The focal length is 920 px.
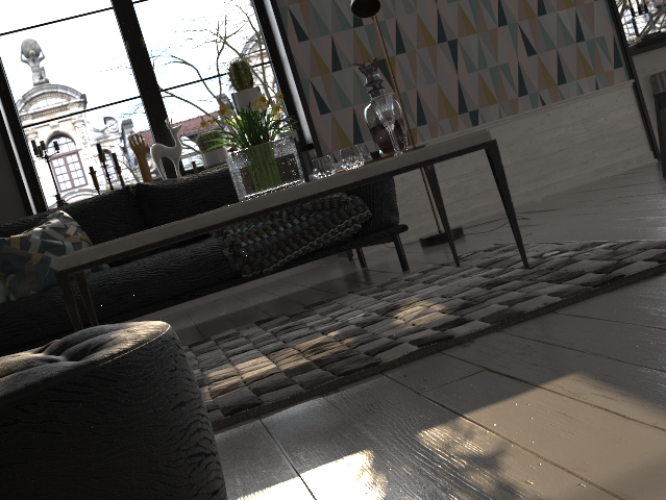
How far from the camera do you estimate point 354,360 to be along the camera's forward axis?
94.3 inches

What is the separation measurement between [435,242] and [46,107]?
32689mm

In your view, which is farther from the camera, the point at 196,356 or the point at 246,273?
the point at 246,273

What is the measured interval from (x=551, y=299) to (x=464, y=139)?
801 millimetres

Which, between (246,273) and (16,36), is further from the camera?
(16,36)

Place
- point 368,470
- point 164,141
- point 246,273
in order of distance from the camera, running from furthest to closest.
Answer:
point 164,141 → point 246,273 → point 368,470

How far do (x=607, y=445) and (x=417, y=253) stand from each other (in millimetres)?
3701

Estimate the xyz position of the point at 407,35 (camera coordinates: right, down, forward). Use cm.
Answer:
(49, -142, 604)

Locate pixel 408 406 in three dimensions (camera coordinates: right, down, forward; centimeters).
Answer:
(15, 31, 186)

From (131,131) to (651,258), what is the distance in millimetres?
34816

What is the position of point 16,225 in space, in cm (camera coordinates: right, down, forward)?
(-154, -12, 454)

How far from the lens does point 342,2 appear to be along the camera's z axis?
5946mm

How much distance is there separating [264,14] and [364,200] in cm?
227

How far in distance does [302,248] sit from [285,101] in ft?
7.26

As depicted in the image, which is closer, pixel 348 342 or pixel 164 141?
pixel 348 342

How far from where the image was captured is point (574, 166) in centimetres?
627

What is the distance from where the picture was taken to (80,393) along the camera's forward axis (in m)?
1.20

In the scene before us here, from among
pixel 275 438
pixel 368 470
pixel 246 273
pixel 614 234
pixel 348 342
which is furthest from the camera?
pixel 246 273

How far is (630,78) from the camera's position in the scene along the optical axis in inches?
250

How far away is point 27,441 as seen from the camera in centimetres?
114

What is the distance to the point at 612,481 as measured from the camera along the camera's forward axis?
3.87ft

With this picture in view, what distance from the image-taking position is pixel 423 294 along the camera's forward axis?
3225 mm

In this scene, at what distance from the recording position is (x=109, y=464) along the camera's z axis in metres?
1.20
